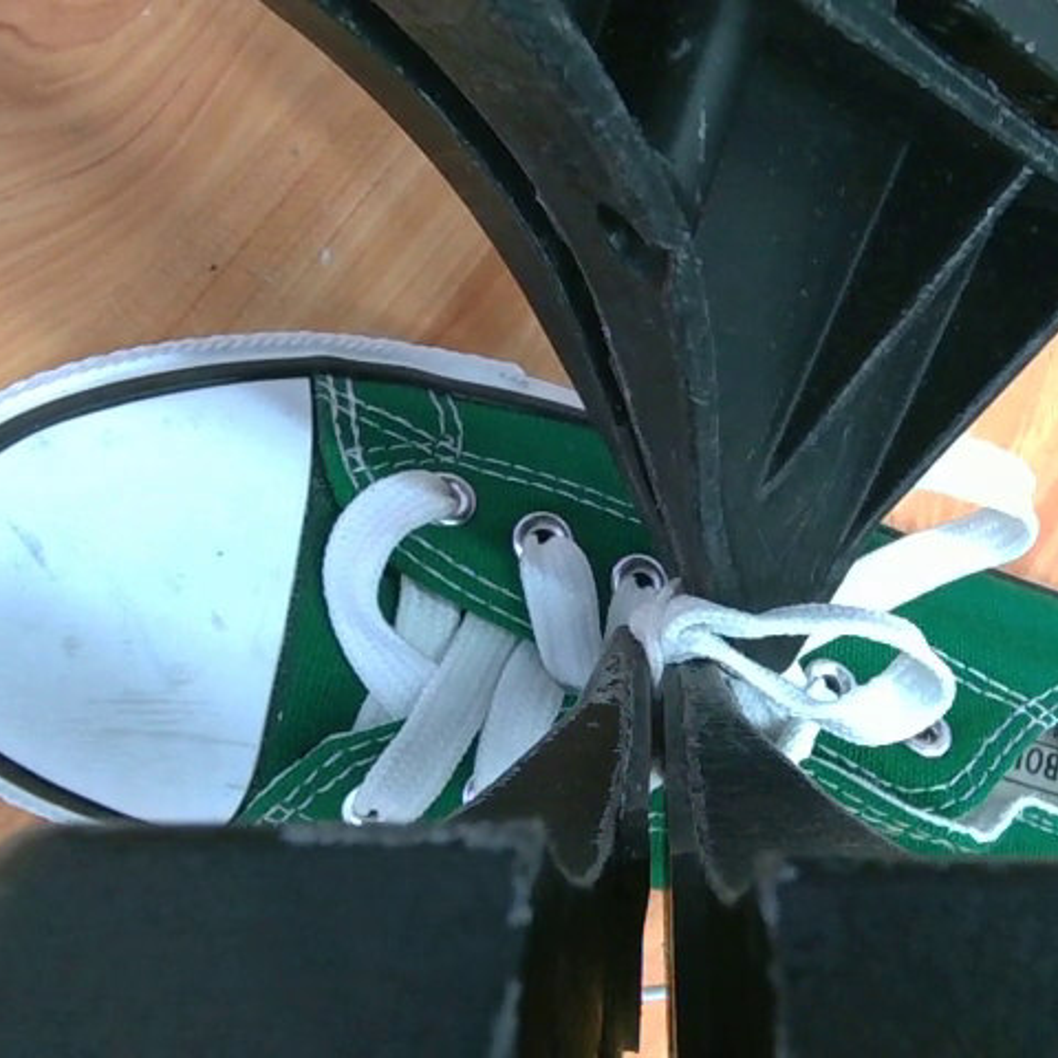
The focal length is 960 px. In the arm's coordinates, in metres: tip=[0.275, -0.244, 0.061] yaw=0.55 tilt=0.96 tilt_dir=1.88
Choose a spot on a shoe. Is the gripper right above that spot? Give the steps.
Shoe: pixel (155, 538)
Spot straight below the gripper: (578, 627)
Offset right in the image ≈ -0.073 m
Offset up in the image ≈ 0.017 m
Image right, in the arm's axes = (cos(yaw), sin(yaw)) = (cos(0.55), sin(0.55)) = (0.853, 0.523)
Image up, in the arm's axes = (-sin(yaw), cos(yaw)) = (-0.523, 0.853)
Move = offset right × image right + offset up × image up = -0.073 × (0.853, 0.523) + 0.017 × (-0.523, 0.853) = (-0.071, -0.024) m
New position = tip + move = (0.275, -0.244) + (-0.071, -0.024) = (0.204, -0.268) m
Length of the move = √((-0.071)² + (-0.024)²) = 0.075 m
Lined up (within 0.02 m)? 0.075 ≥ 0.02, so no
